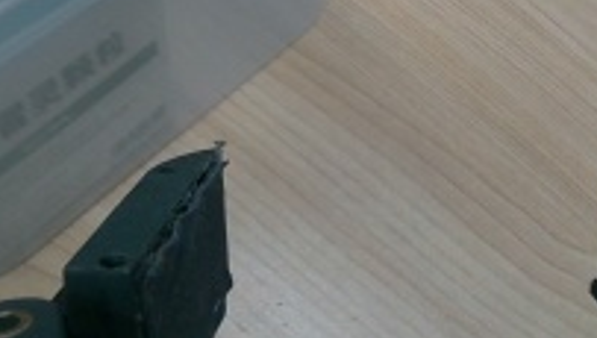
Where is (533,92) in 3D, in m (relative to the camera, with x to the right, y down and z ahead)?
(0.093, -0.030, 0.244)

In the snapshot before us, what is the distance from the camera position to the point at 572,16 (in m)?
0.265

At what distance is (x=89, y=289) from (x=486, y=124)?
19.1 cm

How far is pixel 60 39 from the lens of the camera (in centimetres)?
14.1

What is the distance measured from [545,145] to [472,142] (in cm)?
2.9

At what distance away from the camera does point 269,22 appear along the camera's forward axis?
0.702ft

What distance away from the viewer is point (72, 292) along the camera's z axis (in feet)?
0.234

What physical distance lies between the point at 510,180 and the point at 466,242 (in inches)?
1.23

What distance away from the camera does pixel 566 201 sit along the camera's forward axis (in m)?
0.224

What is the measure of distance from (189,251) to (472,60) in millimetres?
190

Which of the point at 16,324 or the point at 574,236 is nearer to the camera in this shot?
the point at 16,324

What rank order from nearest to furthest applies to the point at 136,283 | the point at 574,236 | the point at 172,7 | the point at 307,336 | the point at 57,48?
the point at 136,283 → the point at 57,48 → the point at 172,7 → the point at 307,336 → the point at 574,236

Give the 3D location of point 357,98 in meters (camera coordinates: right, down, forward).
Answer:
(0.022, -0.026, 0.234)

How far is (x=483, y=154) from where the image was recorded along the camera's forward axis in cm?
22.9

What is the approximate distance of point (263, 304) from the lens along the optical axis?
0.646 feet

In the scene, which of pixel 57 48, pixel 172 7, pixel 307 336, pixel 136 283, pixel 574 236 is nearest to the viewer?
pixel 136 283

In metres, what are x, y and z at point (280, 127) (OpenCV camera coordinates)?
(-0.005, -0.014, 0.225)

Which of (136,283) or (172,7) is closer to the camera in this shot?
(136,283)

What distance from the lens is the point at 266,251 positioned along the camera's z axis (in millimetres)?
205

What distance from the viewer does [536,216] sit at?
22.0cm

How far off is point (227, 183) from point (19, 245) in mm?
63

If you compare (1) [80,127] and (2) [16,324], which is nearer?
(2) [16,324]
